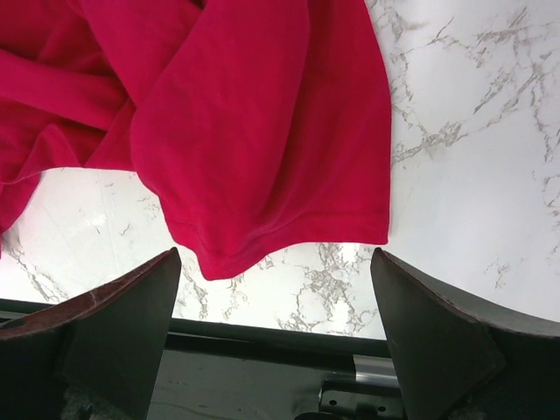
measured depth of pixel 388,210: 222 mm.
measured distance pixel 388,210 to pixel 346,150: 54 mm.
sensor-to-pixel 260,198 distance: 182 mm.
